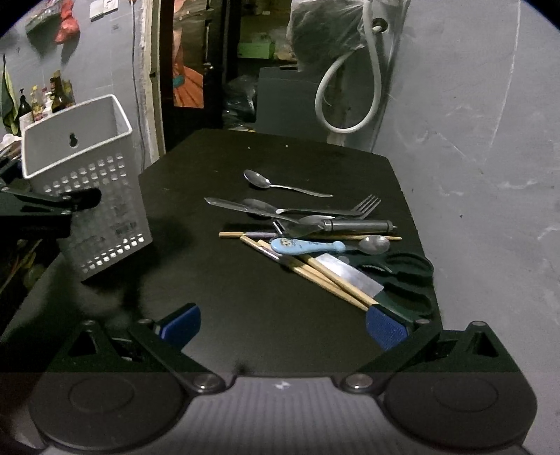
Operator: which of the black table seen at (245, 308) and the spot at (239, 53) does the camera see from farther away
a) the spot at (239, 53)
b) the black table seen at (245, 308)
Robot: a) the spot at (239, 53)
Operator: Distance from the black table seen at (245, 308) to the spot at (239, 53)?
a) 2007 mm
b) 3720 mm
Robot: a) 2007 mm
Operator: From where this photo was taken, how far away is the spot at (221, 312)?
a) 231 mm
b) 51 mm
c) 85 mm
d) 140 mm
Robot: a) 231 mm
Operator: In terms of depth, which comes first from the camera: the spot at (464, 81) or the spot at (205, 123)?
a) the spot at (464, 81)
b) the spot at (205, 123)
Robot: a) the spot at (464, 81)
Operator: Please verify whether the lens is less than 400 mm from the spot at (308, 272).
a) No
b) Yes
Robot: b) Yes
Operator: Range to the spot at (125, 186)?
a) 221 mm
b) 124 mm
Robot: a) 221 mm
Operator: Depth of the spot at (491, 300) from the viewer?
a) 51 mm
b) 91 mm
c) 164 mm
d) 28 mm
Robot: c) 164 mm
Operator: What's the 3D distance the spot at (205, 123) to the spot at (308, 272)?
a) 3182 mm
b) 6028 mm
c) 1680 mm
Robot: c) 1680 mm
